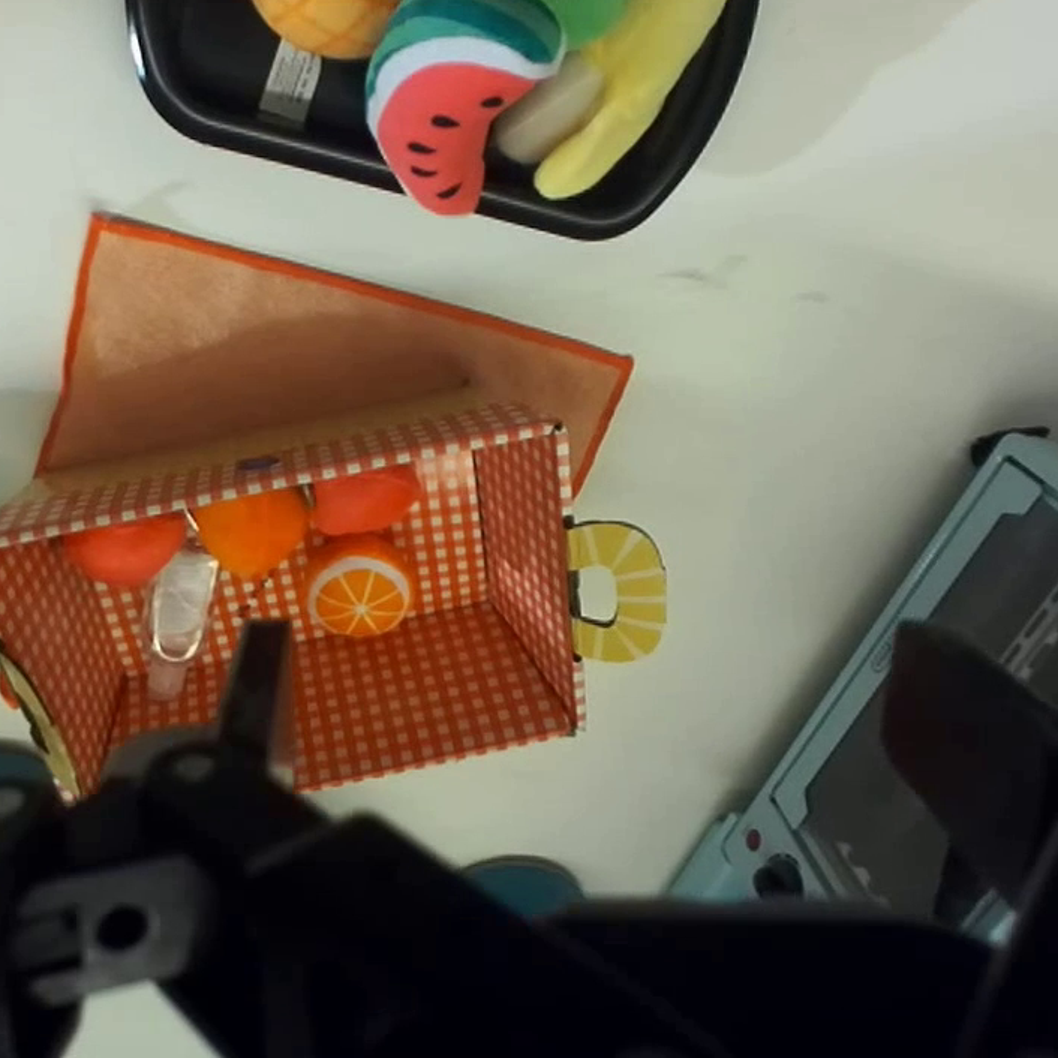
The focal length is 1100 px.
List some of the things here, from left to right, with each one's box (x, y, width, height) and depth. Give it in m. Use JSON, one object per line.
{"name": "orange cloth", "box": [37, 216, 595, 271], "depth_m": 0.523}
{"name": "orange plush fruit", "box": [61, 514, 128, 73], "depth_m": 0.519}
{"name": "clear plastic object", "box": [145, 538, 74, 163], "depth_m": 0.576}
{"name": "orange plush fruit", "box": [192, 487, 117, 93], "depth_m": 0.532}
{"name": "orange plush fruit", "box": [304, 535, 111, 102], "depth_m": 0.552}
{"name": "orange plush fruit", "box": [312, 465, 111, 71], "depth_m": 0.523}

